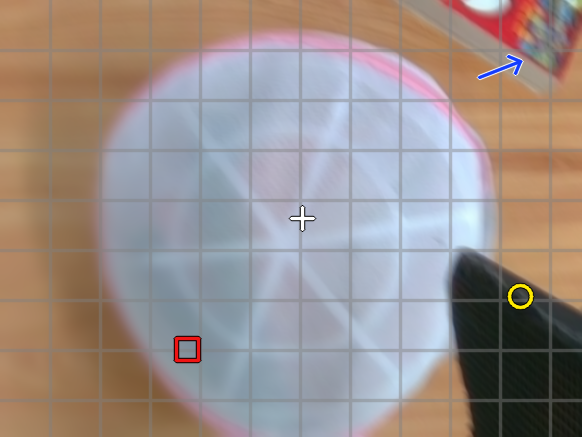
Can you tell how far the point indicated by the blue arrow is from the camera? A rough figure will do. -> 48 centimetres, roughly.
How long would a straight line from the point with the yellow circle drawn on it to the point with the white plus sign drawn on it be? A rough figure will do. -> I'd say 19 centimetres.
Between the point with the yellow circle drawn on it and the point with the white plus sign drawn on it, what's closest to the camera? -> the point with the yellow circle drawn on it
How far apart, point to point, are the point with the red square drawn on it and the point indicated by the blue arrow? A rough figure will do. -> I get 28 centimetres.
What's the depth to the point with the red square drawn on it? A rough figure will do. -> Close to 32 centimetres.
